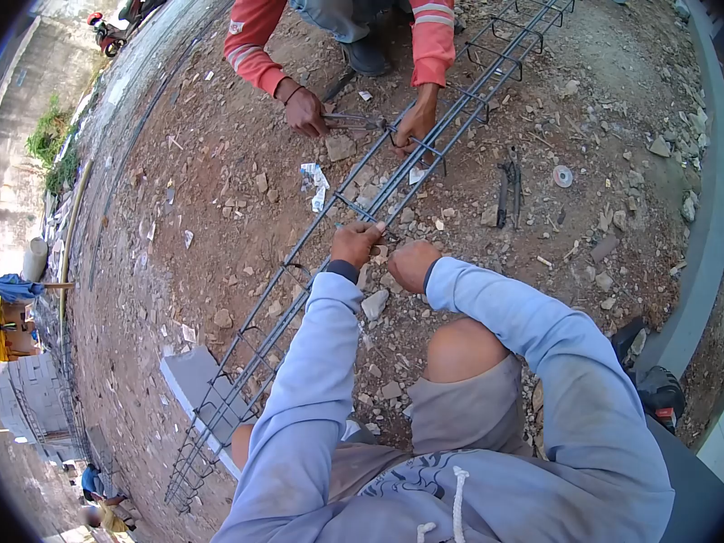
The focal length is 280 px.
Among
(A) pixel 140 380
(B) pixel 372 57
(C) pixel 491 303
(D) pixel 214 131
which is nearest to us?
(C) pixel 491 303

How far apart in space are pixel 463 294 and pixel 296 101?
0.518 metres

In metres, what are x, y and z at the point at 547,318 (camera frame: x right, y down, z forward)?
(0.197, 0.050, 0.247)

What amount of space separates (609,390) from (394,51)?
95.7 cm

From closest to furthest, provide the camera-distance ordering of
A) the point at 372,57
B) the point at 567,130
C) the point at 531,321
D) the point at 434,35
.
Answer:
the point at 531,321 → the point at 434,35 → the point at 567,130 → the point at 372,57

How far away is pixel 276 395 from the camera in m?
0.287

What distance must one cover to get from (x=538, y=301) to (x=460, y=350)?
108 mm

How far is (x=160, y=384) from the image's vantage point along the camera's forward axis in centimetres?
98.2

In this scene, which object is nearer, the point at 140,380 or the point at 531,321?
the point at 531,321

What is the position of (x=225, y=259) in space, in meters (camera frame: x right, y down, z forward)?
(-0.456, -0.039, 0.853)

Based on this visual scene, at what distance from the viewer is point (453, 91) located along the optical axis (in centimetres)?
62.3

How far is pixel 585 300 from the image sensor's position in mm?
524

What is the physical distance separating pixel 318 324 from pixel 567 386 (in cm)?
29.4

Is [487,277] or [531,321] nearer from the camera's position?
[531,321]

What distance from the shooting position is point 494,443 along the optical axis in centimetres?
30.0

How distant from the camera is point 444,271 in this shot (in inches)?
14.87

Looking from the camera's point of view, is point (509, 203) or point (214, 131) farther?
point (214, 131)

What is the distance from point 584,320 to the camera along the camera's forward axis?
222 millimetres

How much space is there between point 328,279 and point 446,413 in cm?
24.4

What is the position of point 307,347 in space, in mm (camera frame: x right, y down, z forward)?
(-67, 92, 329)

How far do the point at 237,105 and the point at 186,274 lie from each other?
0.675 meters

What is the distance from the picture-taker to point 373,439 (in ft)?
2.191

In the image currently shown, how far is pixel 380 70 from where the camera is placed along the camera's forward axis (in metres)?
0.646
